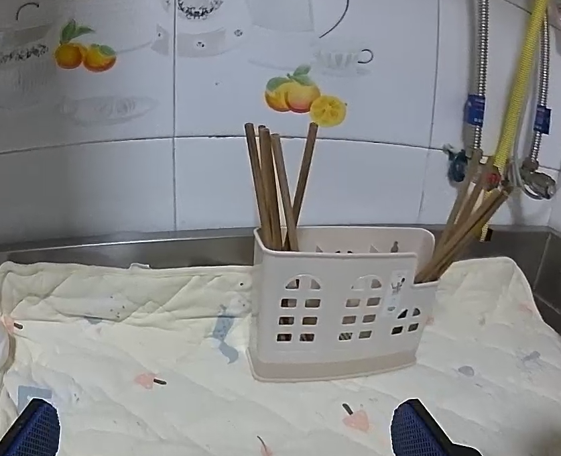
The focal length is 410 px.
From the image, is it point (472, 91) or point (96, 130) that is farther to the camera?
point (472, 91)

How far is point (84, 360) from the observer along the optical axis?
377 mm

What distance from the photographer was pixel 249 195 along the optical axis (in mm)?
482

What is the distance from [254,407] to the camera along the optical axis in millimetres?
361

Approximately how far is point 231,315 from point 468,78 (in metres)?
0.46

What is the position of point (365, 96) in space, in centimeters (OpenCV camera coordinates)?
(10.6, -16.2, 48.3)

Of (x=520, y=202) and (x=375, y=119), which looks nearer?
(x=375, y=119)

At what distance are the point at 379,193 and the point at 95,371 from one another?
1.325 feet

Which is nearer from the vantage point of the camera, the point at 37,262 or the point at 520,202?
the point at 37,262

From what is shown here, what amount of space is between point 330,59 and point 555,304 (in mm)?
570

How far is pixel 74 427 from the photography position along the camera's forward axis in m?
0.30

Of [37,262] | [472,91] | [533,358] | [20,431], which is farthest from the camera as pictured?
[472,91]

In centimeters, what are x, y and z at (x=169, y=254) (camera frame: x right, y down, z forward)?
(-12.1, 2.8, 44.2)

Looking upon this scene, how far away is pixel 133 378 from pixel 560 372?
528 mm

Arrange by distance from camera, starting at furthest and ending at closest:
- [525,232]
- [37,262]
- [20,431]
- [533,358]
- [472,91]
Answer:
1. [525,232]
2. [472,91]
3. [533,358]
4. [37,262]
5. [20,431]

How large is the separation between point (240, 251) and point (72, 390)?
238 millimetres

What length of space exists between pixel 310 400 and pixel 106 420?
0.20 metres

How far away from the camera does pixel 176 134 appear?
433 mm

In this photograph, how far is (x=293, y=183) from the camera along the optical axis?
1.614ft

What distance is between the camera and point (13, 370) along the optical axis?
0.34m

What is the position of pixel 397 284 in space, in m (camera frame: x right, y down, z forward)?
(0.114, 0.052, 0.389)

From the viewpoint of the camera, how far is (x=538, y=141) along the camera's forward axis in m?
0.54

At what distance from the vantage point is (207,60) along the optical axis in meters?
0.41
